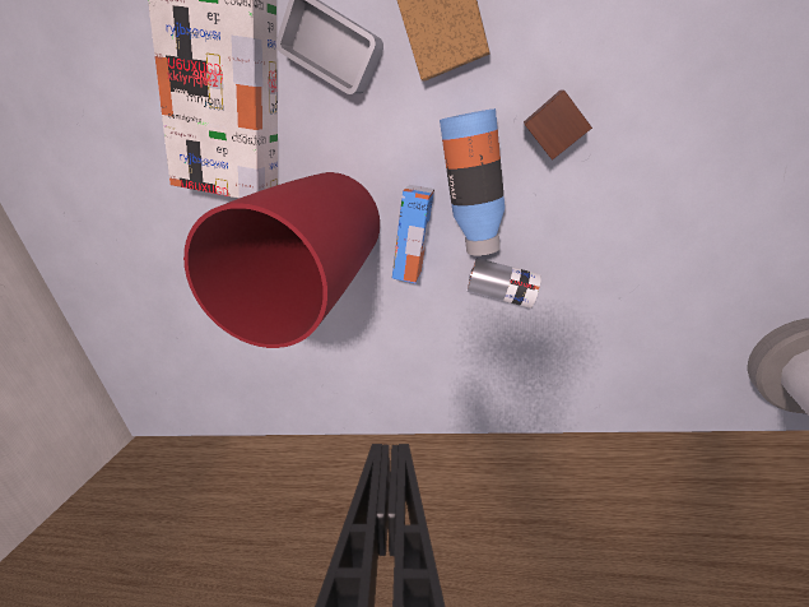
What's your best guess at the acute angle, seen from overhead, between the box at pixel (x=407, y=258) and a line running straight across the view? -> 83 deg
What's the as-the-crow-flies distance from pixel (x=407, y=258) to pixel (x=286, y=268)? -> 11.5 cm
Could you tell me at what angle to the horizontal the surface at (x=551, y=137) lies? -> 0 deg
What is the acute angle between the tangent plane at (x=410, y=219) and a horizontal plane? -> 0 deg
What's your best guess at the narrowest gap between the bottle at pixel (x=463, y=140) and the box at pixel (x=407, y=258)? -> 1.7 cm
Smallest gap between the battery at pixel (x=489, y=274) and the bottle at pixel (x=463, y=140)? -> 1.0 cm
